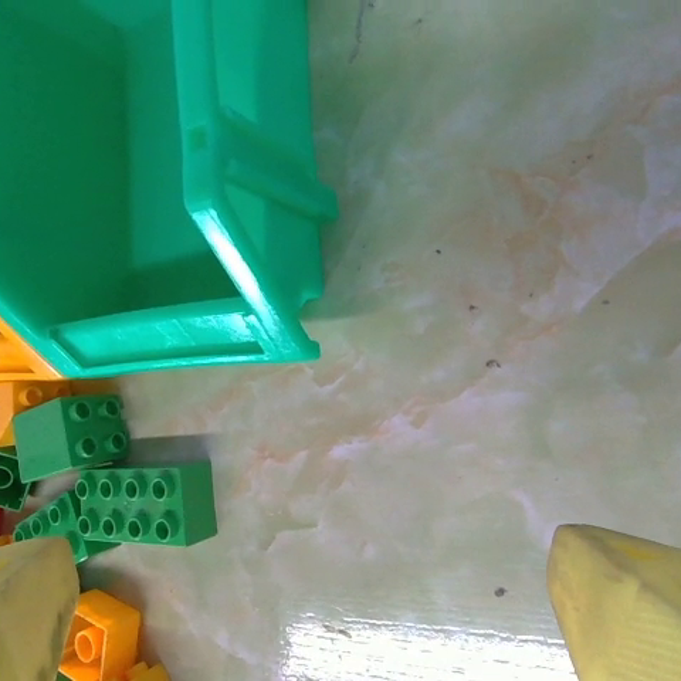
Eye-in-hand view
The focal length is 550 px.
> In the camera image, which side of the gripper is the green bin located at column 141, row 205 on: left or right? Return JSON.
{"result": "left"}
> gripper goes 40 cm forward, fingertips short of the green bin located at column 141, row 205? Return JSON.
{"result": false}
> Considering only down and up in the image, which one backs the gripper off from the green bin located at column 141, row 205? Return JSON.
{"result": "down"}
